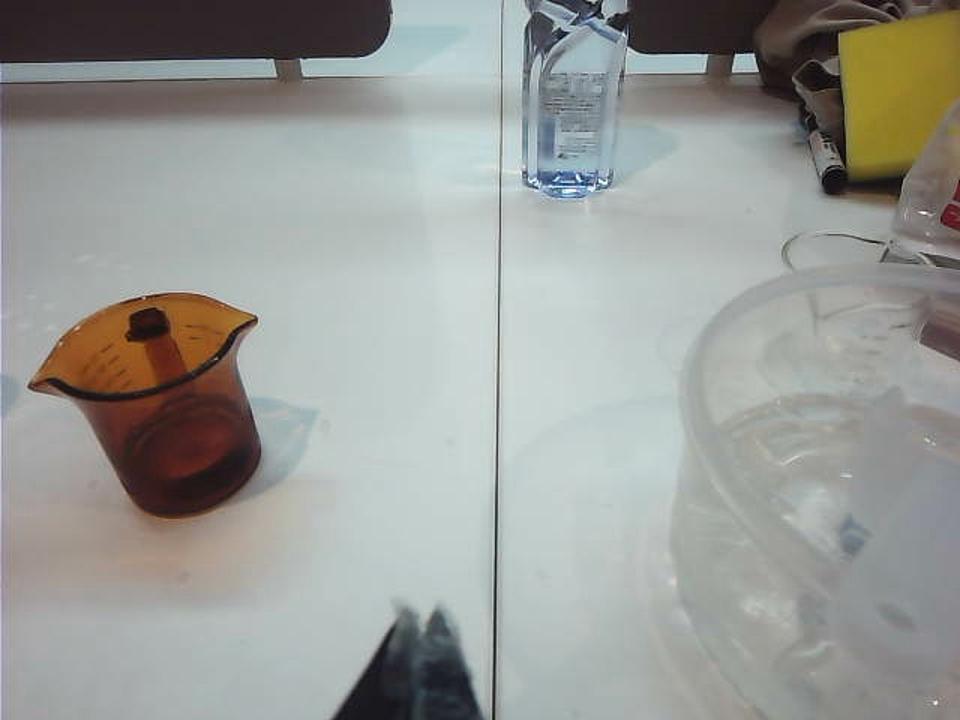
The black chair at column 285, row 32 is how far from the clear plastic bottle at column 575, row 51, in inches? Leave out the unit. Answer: 13.1
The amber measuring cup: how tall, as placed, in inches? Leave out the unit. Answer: 2.5
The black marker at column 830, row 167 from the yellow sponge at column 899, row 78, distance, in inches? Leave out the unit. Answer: 2.6
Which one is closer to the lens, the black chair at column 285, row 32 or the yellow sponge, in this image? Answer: yellow sponge
